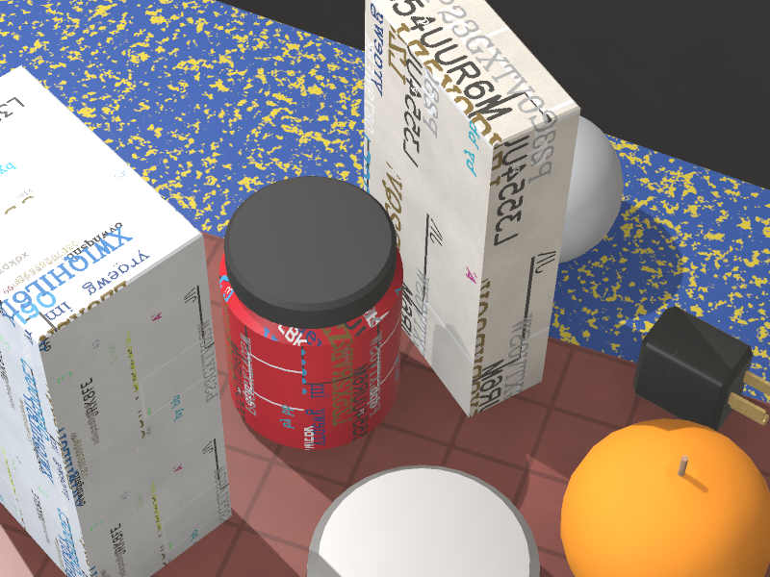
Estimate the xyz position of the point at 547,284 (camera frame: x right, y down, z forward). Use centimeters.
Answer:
(6.2, -0.2, 71.5)

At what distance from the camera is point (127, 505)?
667 mm

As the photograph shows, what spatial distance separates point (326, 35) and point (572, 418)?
590 mm

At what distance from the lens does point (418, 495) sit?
0.698m

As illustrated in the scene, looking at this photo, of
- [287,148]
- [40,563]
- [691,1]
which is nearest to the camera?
[40,563]

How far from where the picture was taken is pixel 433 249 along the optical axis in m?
0.717

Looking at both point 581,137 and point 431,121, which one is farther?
point 581,137

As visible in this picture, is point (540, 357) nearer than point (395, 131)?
No

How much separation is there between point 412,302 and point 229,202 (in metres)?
0.113

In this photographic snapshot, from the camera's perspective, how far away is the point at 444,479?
70.2 cm

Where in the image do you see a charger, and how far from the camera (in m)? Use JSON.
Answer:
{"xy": [696, 371], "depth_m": 0.732}

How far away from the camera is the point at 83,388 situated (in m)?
0.598

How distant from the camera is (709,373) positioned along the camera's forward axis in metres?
0.730

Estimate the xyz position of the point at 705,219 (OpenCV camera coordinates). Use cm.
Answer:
(14.2, -3.0, 82.7)

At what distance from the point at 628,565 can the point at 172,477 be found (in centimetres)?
16.6

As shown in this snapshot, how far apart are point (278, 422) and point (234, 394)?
0.085 ft

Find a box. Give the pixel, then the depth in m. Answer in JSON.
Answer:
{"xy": [469, 187], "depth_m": 0.661}

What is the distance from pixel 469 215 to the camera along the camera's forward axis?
26.44 inches

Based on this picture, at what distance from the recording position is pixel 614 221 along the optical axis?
2.709ft
